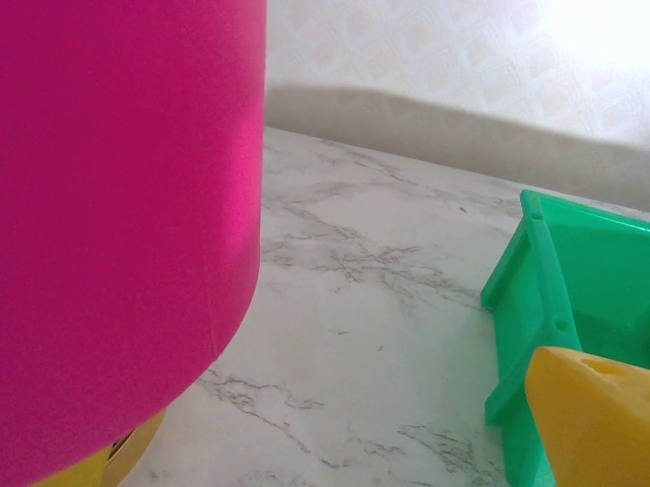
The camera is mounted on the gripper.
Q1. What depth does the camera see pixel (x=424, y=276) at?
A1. 0.299 m

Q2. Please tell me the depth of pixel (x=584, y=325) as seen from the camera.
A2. 0.280 m

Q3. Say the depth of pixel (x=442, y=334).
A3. 0.257 m

